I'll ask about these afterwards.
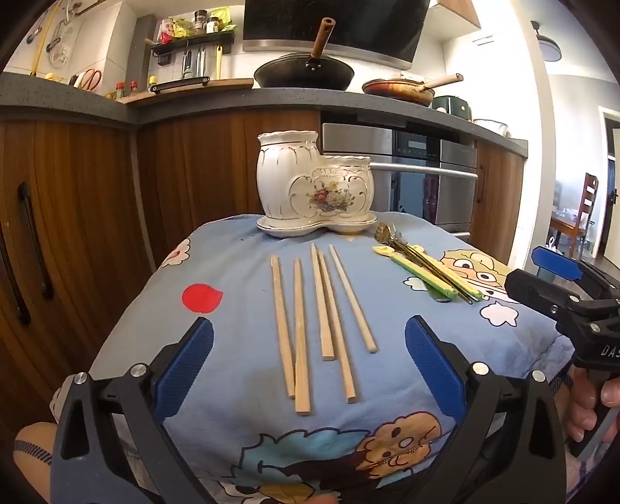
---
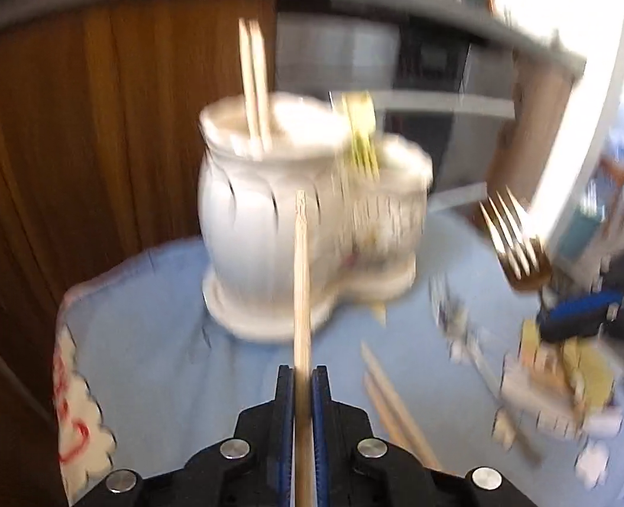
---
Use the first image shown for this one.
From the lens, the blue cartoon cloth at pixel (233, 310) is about 0.181 metres away.
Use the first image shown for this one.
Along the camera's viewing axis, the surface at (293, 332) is 0.160 metres out.
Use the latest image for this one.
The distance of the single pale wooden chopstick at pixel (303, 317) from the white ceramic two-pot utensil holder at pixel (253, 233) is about 0.080 metres.
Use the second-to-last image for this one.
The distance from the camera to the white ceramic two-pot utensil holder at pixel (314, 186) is 0.311 metres.
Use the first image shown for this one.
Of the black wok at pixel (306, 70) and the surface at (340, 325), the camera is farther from the black wok at pixel (306, 70).
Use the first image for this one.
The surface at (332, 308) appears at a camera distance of 0.185 metres.
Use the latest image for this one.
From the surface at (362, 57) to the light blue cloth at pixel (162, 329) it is 0.442 metres.
